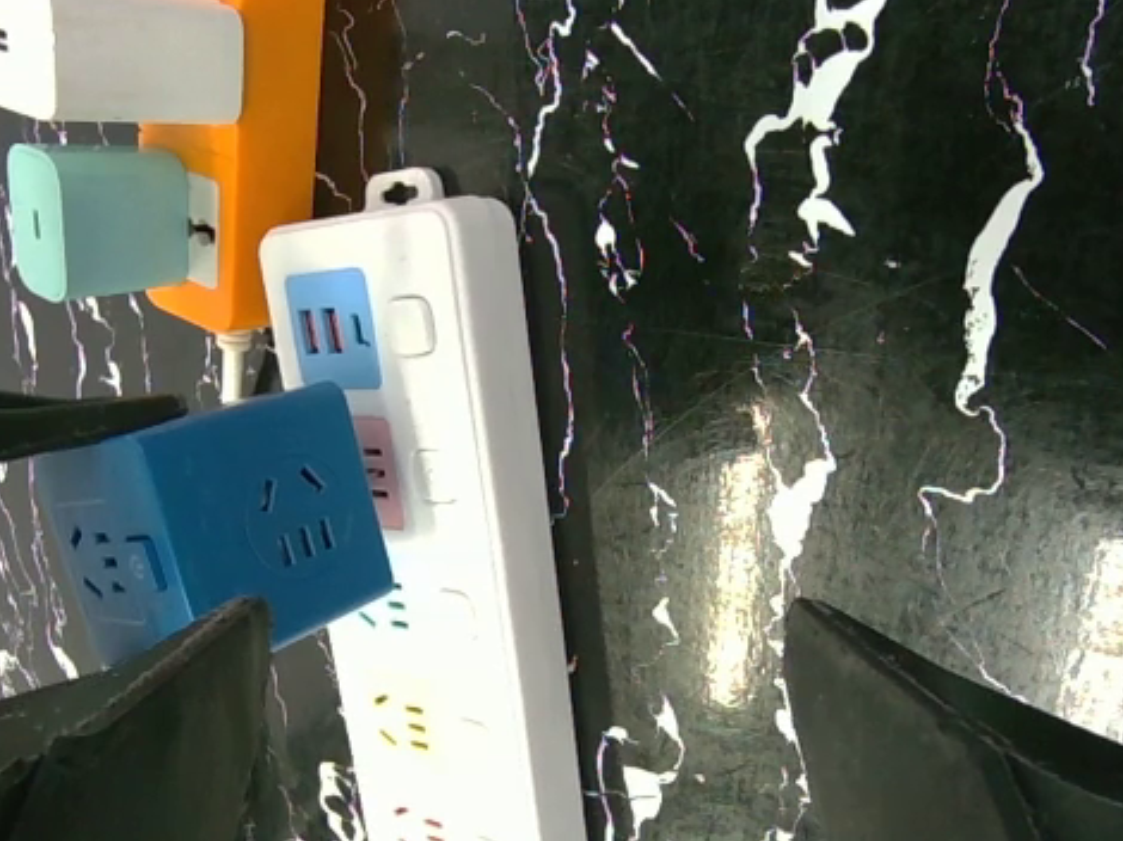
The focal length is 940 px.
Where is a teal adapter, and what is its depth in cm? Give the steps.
Location: (99, 213)
Edge pixels: (13, 224), (187, 214)
Size in the image = sqrt((187 - 13)^2 + (224 - 214)^2) = 174 px
Actual size ≈ 4.9 cm
Distance = focal length * actual size / size in the image = 940 * 4.9 / 174 = 26.5 cm
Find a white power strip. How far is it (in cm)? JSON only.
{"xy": [395, 297], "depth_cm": 25.0}
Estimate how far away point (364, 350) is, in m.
0.262
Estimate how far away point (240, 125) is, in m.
0.267
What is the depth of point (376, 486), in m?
0.273
